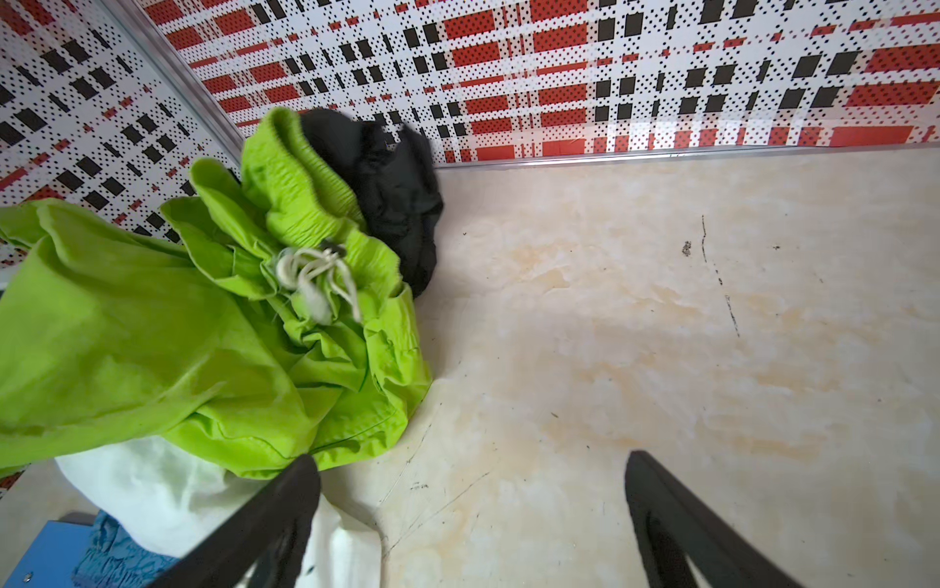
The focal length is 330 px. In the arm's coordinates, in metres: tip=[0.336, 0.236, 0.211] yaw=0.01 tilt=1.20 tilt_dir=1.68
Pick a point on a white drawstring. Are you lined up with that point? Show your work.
White drawstring: pixel (321, 262)
Where the gripper would land if lowered vertically: (537, 546)
Gap right in the picture ≈ -0.135 m
Gap up in the picture ≈ 0.164 m
Picture right, in the arm's axes = (cos(yaw), sin(yaw)) = (cos(0.01), sin(0.01)) = (1.000, 0.010)
Picture up, in the arm's axes = (-sin(yaw), cos(yaw)) = (-0.010, 1.000)
Move = gap right · picture right + gap up · picture up = -0.135 · (1.000, 0.010) + 0.164 · (-0.010, 1.000) = (-0.137, 0.163) m
Goal = tip + move = (0.336, 0.236) + (-0.137, 0.163) = (0.199, 0.399) m
Length of the move = √((-0.137)² + 0.163²) = 0.213 m
Lined up (within 0.02 m)? 0.213 ≥ 0.02, so no
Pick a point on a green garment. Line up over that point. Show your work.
Green garment: pixel (138, 348)
Where the gripper would land if lowered vertically: (537, 546)
Gap right in the picture ≈ -0.215 m
Gap up in the picture ≈ 0.084 m
Picture right, in the arm's axes = (cos(yaw), sin(yaw)) = (cos(0.01), sin(0.01)) = (1.000, 0.010)
Picture up, in the arm's axes = (-sin(yaw), cos(yaw)) = (-0.010, 1.000)
Move = gap right · picture right + gap up · picture up = -0.215 · (1.000, 0.010) + 0.084 · (-0.010, 1.000) = (-0.216, 0.082) m
Goal = tip + move = (0.336, 0.236) + (-0.216, 0.082) = (0.120, 0.318) m
Length of the move = √((-0.216)² + 0.082²) = 0.231 m
Lined up before the move (within 0.02 m)? 0.231 ≥ 0.02, so no
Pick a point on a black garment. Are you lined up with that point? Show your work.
Black garment: pixel (389, 178)
Where the gripper would land if lowered vertically: (537, 546)
Gap right in the picture ≈ -0.096 m
Gap up in the picture ≈ 0.271 m
Picture right, in the arm's axes = (cos(yaw), sin(yaw)) = (cos(0.01), sin(0.01)) = (1.000, 0.010)
Picture up, in the arm's axes = (-sin(yaw), cos(yaw)) = (-0.010, 1.000)
Move = gap right · picture right + gap up · picture up = -0.096 · (1.000, 0.010) + 0.271 · (-0.010, 1.000) = (-0.099, 0.270) m
Goal = tip + move = (0.336, 0.236) + (-0.099, 0.270) = (0.237, 0.506) m
Length of the move = √((-0.099)² + 0.270²) = 0.288 m
Lined up (within 0.02 m)? 0.288 ≥ 0.02, so no
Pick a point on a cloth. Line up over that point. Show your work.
Cloth: pixel (115, 564)
Where the gripper would land if lowered vertically: (537, 546)
Gap right in the picture ≈ -0.366 m
Gap up in the picture ≈ -0.003 m
Picture right, in the arm's axes = (cos(yaw), sin(yaw)) = (cos(0.01), sin(0.01)) = (1.000, 0.010)
Picture up, in the arm's axes = (-sin(yaw), cos(yaw)) = (-0.010, 1.000)
Move = gap right · picture right + gap up · picture up = -0.366 · (1.000, 0.010) + (-0.003) · (-0.010, 1.000) = (-0.366, -0.007) m
Goal = tip + move = (0.336, 0.236) + (-0.366, -0.007) = (-0.030, 0.229) m
Length of the move = √((-0.366)² + (-0.007)²) = 0.366 m
Lined up before the move (within 0.02 m)? 0.366 ≥ 0.02, so no
